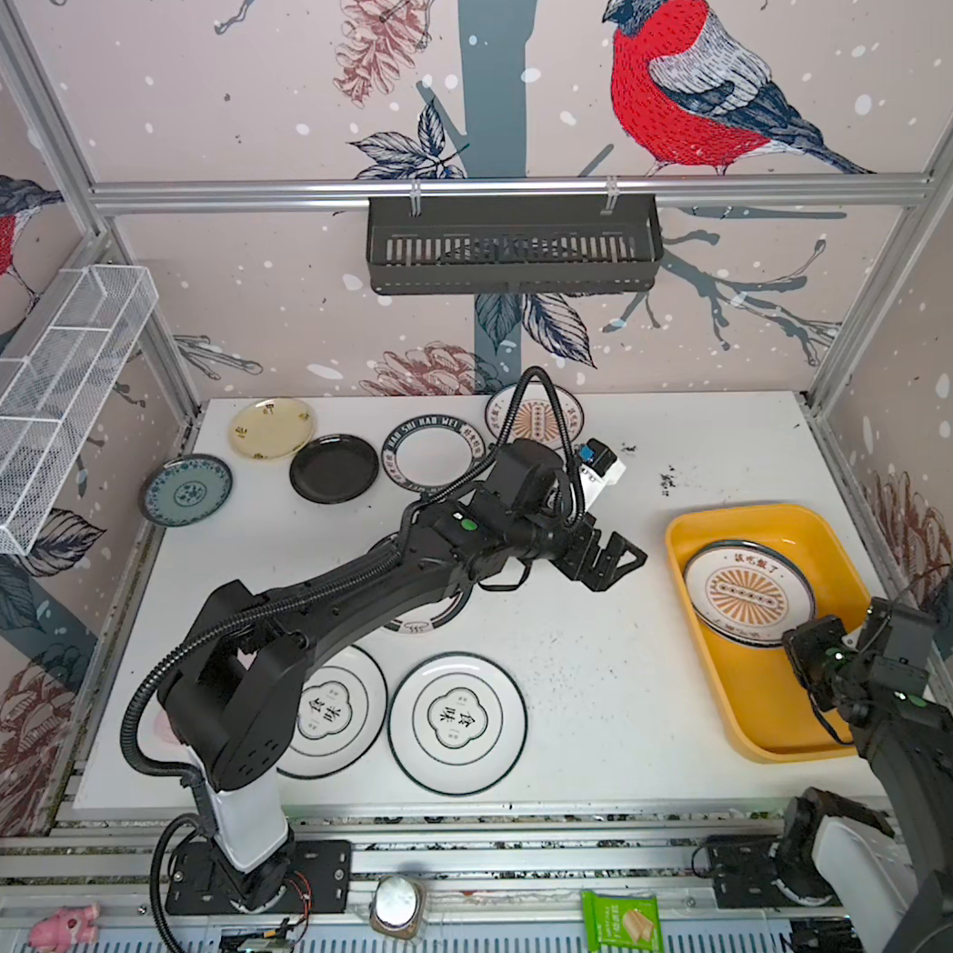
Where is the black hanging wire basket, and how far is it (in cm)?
(414, 245), 95.5 cm
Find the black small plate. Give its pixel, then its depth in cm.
(328, 468), 111.4 cm
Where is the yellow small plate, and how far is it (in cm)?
(263, 427), 118.6 cm
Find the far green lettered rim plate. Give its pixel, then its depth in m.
(424, 453), 1.141 m
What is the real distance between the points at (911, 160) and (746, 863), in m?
0.941
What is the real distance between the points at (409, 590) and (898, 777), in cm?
43.9
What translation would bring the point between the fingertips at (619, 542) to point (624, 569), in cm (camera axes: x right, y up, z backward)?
-0.8, -2.3, 5.9
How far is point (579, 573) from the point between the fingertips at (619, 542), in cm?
11.0
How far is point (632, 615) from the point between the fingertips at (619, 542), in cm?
20.2
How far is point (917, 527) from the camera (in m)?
0.996
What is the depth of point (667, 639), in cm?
93.3
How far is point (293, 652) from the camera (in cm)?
45.7
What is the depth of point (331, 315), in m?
1.134
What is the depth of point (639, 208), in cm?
93.8
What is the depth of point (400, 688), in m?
0.867
